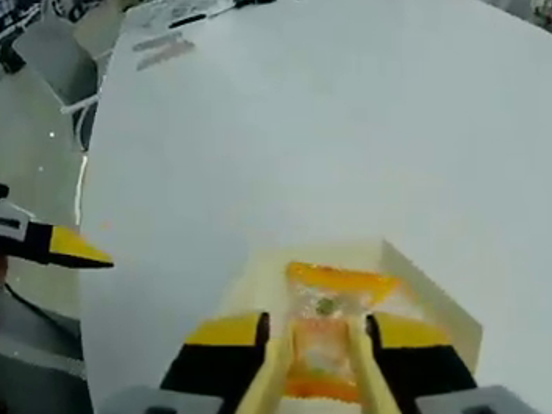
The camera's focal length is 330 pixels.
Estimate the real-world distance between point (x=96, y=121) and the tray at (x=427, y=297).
Between point (x=96, y=121) and the tray at (x=427, y=297), the distance is 0.597 m.
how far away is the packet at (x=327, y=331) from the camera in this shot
In this image, the depth of the packet at (x=327, y=331) is roughly 0.125 m.
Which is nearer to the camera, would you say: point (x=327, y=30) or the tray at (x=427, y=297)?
Looking at point (x=327, y=30) and the tray at (x=427, y=297), what sits nearer the lens is the tray at (x=427, y=297).
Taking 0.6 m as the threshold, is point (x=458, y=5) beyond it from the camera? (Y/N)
Y.
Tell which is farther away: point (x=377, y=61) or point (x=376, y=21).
Comparing point (x=376, y=21) and point (x=377, y=61), the more distant object is point (x=376, y=21).
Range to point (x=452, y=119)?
Point (x=452, y=119) lies at roughly 0.405 m from the camera.
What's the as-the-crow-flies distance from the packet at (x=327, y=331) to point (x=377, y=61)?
Point (x=377, y=61) lies at a distance from the packet at (x=327, y=331) of about 0.543 m.
